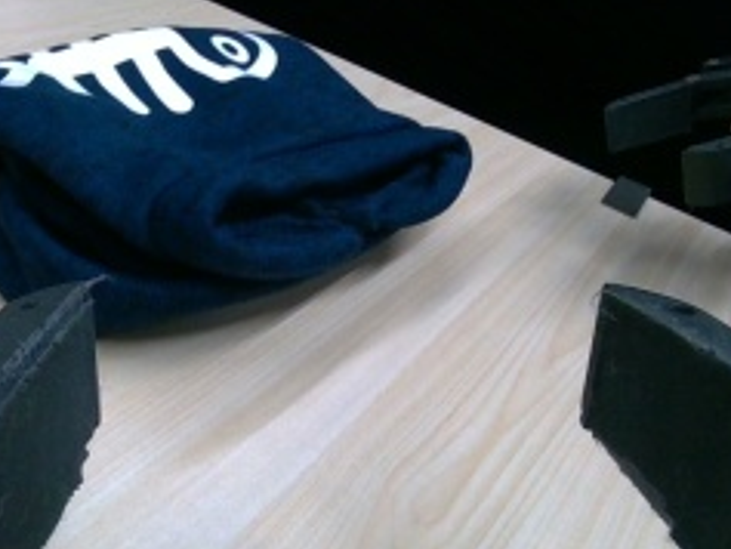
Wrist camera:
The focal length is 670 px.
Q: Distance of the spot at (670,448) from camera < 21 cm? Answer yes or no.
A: Yes.
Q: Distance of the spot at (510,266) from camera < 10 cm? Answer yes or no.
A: No.
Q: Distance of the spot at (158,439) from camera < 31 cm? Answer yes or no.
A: Yes.
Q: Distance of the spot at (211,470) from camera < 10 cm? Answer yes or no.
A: No.
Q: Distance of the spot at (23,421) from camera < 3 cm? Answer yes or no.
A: No.
